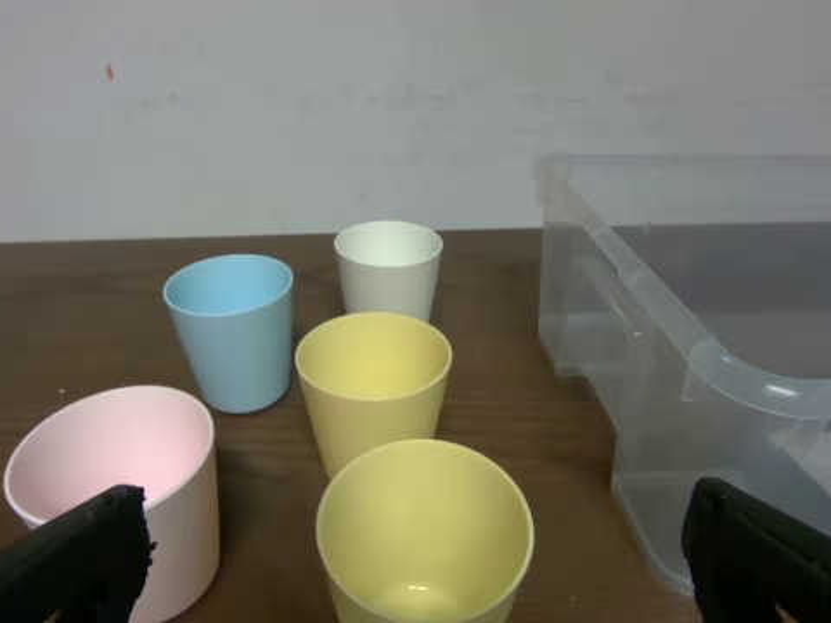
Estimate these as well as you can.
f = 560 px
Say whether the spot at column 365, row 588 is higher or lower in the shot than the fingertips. lower
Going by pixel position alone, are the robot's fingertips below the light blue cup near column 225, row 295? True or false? true
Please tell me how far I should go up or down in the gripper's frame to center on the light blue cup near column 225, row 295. 3.1 inches down
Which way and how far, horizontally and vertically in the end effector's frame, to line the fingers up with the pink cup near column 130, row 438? 5.0 inches left, 3.7 inches down
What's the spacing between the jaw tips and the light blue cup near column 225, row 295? roughly 11.6 inches
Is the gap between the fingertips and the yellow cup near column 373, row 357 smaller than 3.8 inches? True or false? false
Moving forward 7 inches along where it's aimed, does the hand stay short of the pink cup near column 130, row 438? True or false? false
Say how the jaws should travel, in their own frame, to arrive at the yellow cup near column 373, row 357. 0.7 inches left, 3.6 inches down, 8.0 inches forward
